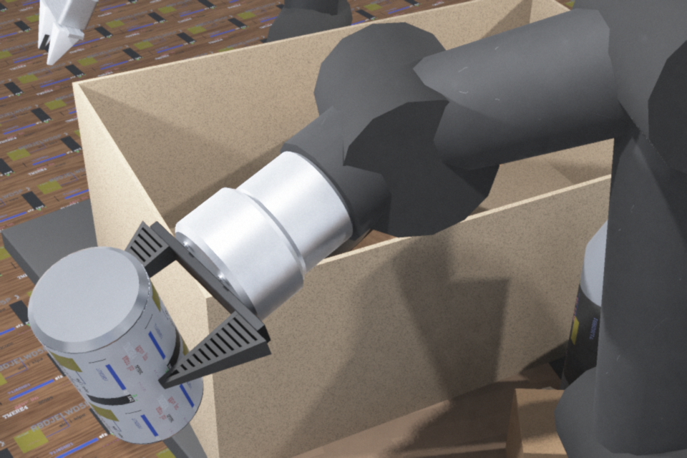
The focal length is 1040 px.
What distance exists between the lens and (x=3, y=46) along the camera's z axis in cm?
374.9

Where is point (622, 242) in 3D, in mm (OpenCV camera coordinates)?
(162, 8, 601)

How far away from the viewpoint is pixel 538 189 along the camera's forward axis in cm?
134.7

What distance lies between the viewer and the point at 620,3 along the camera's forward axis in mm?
530

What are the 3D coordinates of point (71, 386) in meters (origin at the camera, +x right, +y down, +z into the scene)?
(-0.616, 0.356, 2.357)

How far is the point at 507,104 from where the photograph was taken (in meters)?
0.575

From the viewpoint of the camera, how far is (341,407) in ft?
3.188

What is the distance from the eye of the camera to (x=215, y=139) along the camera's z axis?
4.026 feet

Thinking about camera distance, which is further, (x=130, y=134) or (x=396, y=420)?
(x=130, y=134)

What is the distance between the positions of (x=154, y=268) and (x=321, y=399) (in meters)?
0.362

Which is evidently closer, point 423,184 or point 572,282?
point 423,184

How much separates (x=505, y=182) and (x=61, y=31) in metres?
0.620

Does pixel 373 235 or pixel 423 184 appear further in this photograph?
pixel 373 235

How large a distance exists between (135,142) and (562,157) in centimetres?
55.7

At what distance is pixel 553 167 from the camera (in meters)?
1.391

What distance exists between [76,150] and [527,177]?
210.2 cm

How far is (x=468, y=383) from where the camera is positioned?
104.3 cm
